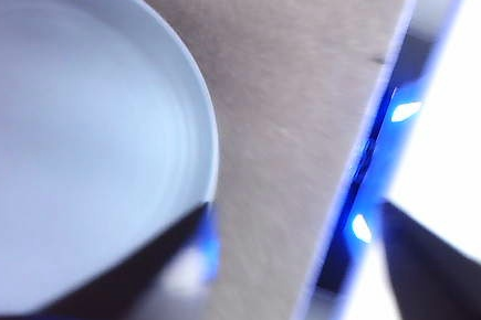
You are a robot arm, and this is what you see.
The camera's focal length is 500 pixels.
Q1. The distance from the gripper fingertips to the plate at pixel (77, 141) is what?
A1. roughly 19.1 cm

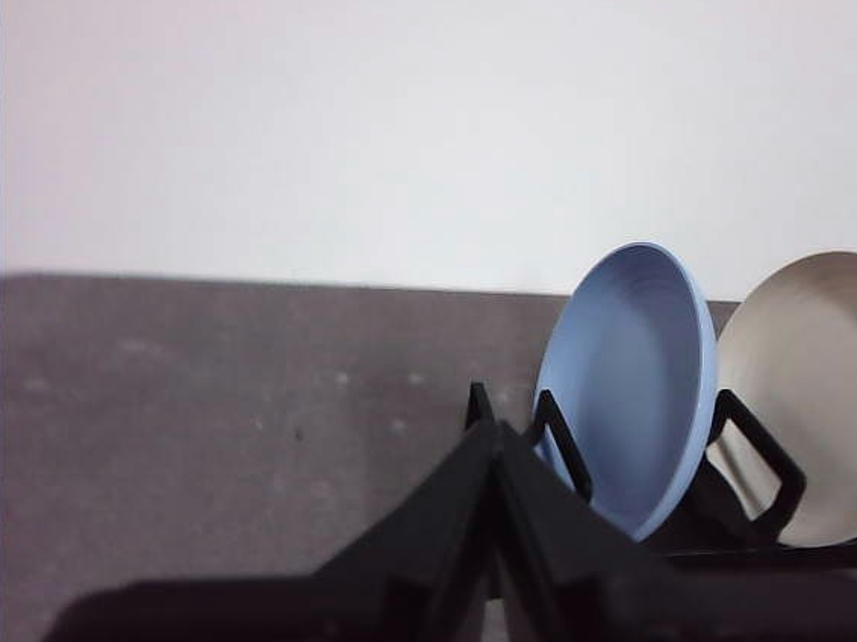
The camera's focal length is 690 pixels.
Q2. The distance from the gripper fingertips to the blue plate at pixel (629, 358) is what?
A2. roughly 35.7 cm

